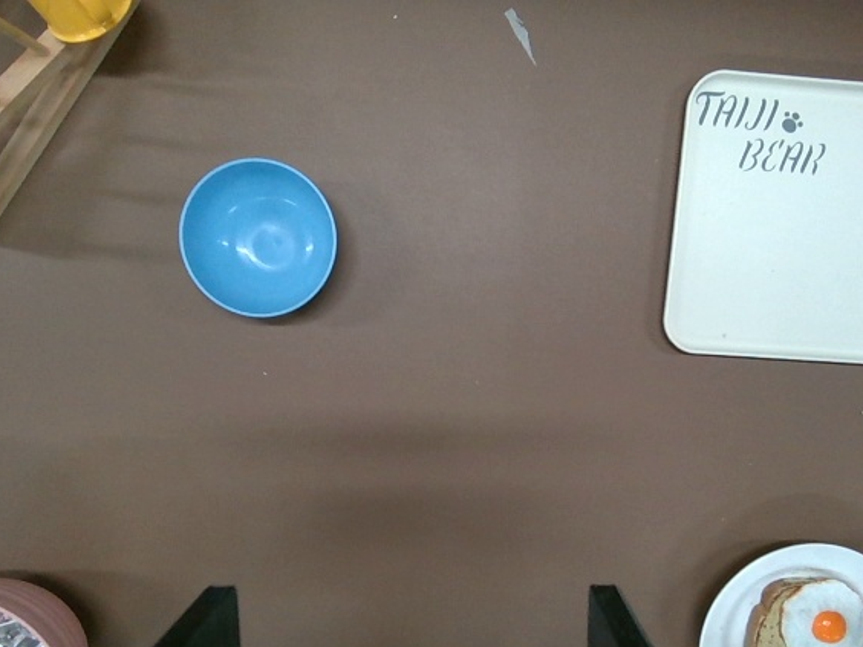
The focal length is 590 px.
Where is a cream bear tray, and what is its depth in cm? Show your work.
Location: (804, 259)
Edges: (799, 358), (816, 80)
Size in the image = √((816 − 799)² + (358 − 80)²) = 279 px
Physical size ≈ 26.5 cm
Depth = focal length × physical size / size in the image = 590 × 26.5 / 279 = 56.0 cm
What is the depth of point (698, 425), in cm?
59.9
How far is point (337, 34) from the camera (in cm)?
53.8
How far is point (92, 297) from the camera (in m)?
0.561
